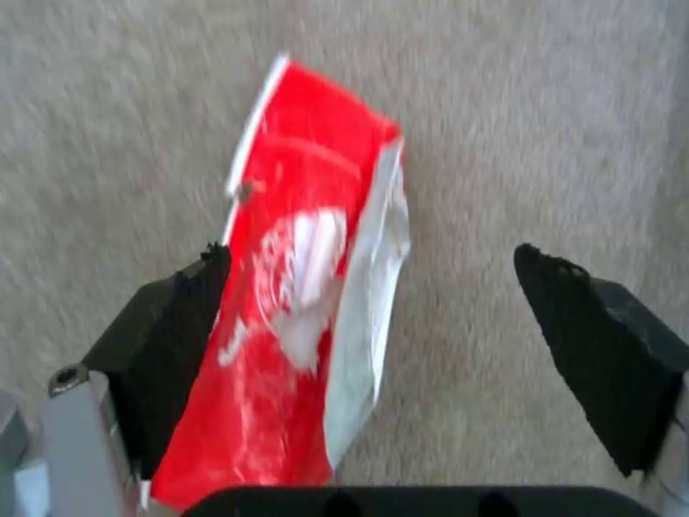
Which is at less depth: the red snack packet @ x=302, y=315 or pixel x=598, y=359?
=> pixel x=598, y=359
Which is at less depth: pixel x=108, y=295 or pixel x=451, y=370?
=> pixel x=108, y=295
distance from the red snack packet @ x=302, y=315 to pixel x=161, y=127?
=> approximately 10.6 centimeters
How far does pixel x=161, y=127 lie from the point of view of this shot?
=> approximately 17.4 centimeters
